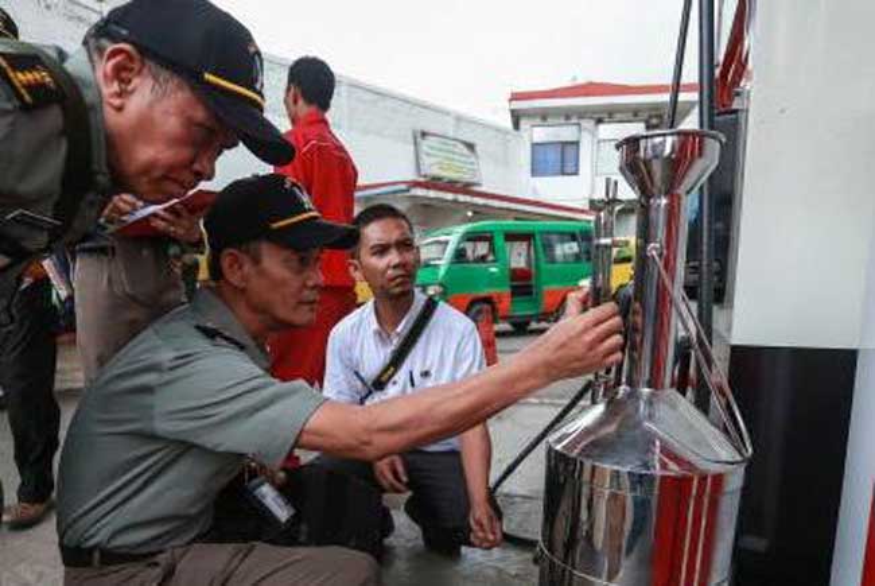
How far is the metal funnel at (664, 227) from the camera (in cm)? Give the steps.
Edge pixels: (670, 129), (669, 382)
True size: about 34.2 cm
Size in pixels = sqrt((670 - 669)^2 + (382 - 129)^2) = 253 px
Focal length: about 700 px
Depth = focal length * true size / size in pixels = 700 * 34.2 / 253 = 94.6 cm
